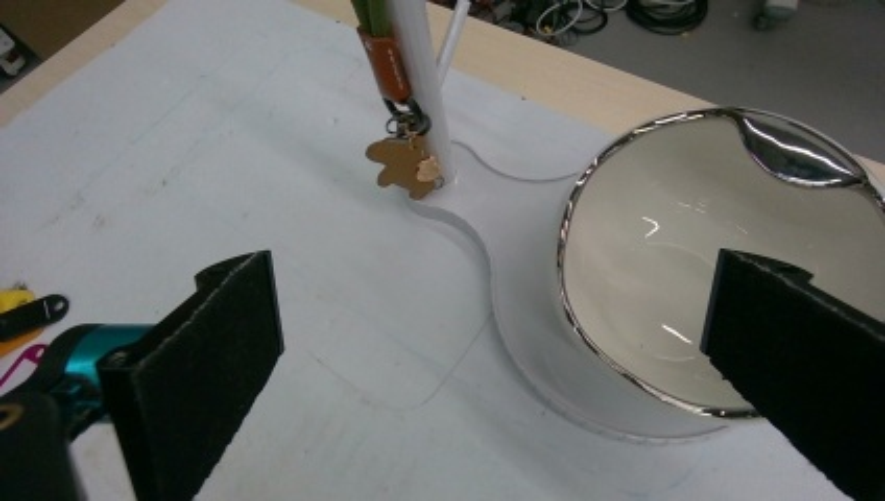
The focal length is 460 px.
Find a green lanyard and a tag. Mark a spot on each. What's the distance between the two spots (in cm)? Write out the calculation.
Green lanyard: pixel (372, 26), depth ≈ 19.8 cm
Tag: pixel (410, 172), depth ≈ 27.5 cm
Offset across the image ≈ 5.2 cm
Depth offset = 27.5 - 19.8 = 7.7 cm
Distance = sqrt(offset across the image^2 + depth offset^2) = sqrt(5.2^2 + 7.7^2) = 9.3 cm
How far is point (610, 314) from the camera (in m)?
0.248
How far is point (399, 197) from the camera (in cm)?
32.2
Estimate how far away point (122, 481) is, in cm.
26.1
